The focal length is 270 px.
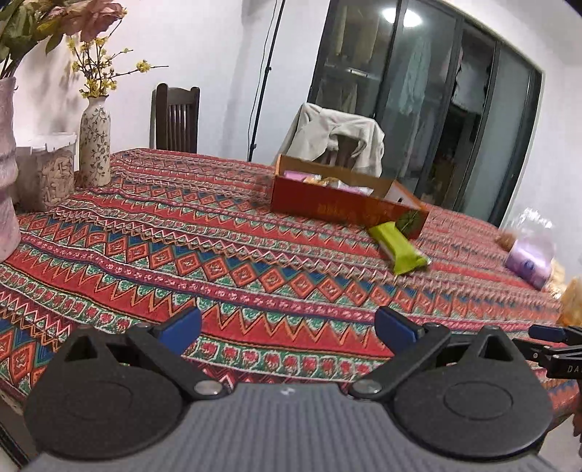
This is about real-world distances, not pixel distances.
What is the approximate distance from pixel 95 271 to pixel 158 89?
0.792m

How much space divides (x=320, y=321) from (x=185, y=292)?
148 millimetres

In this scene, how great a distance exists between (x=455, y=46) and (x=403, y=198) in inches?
88.35

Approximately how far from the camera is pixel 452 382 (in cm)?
5.4

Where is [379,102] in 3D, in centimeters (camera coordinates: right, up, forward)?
(73.5, 113.4, 191.4)

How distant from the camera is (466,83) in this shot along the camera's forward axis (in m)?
2.211

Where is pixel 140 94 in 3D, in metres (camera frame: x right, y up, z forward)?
(-0.486, 0.484, 0.693)

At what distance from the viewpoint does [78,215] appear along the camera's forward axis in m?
0.346

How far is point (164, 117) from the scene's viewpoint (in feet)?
2.707

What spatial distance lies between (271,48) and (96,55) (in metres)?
1.490

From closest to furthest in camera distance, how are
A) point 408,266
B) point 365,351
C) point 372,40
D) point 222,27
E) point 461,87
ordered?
1. point 365,351
2. point 408,266
3. point 222,27
4. point 372,40
5. point 461,87

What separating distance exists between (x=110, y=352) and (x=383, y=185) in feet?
2.430

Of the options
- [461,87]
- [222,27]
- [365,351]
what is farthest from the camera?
[461,87]

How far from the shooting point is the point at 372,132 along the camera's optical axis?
4.388 feet

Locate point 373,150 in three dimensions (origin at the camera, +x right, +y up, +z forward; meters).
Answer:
(0.460, 0.500, 1.370)

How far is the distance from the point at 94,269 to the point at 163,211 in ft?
0.605

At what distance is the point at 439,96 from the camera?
2.029 m

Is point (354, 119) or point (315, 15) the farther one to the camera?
point (315, 15)

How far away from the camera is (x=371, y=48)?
69.40 inches

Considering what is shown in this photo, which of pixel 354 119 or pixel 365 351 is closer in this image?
pixel 365 351

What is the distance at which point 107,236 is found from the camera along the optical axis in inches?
12.70

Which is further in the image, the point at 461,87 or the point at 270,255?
the point at 461,87

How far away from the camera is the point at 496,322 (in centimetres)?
32.4
